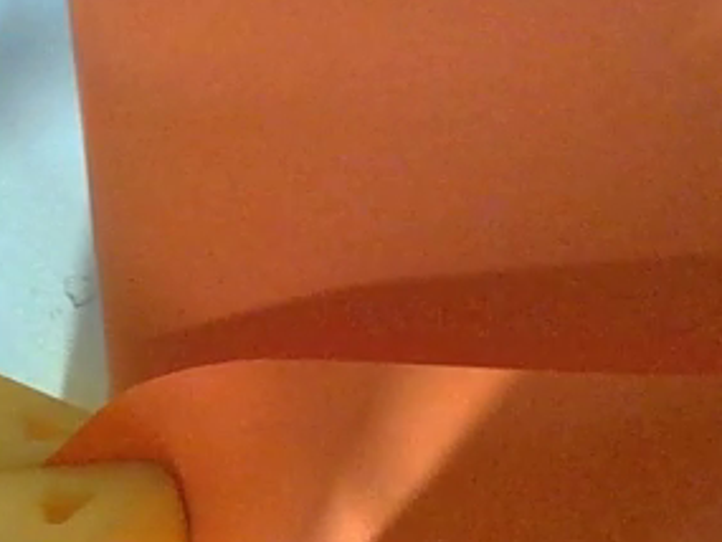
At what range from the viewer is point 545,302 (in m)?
0.081

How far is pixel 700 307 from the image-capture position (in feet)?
0.240

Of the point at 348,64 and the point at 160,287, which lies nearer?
the point at 348,64

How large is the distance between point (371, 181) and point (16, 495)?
4.8cm

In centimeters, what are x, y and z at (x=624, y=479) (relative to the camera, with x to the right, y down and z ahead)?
(1.9, 1.5, 7.2)

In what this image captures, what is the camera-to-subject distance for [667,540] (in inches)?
2.79

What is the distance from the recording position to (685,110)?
0.073 m

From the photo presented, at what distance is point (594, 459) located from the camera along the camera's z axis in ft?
0.239

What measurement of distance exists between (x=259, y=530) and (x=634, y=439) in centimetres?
4.2

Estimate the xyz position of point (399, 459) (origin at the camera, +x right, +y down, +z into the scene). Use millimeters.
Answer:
(3, 16, 83)

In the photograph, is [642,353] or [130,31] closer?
[642,353]

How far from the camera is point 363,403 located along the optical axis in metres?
0.085

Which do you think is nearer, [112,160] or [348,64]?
[348,64]

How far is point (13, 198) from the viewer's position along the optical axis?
0.437ft

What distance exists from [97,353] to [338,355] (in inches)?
1.68

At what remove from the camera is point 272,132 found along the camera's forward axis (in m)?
0.099
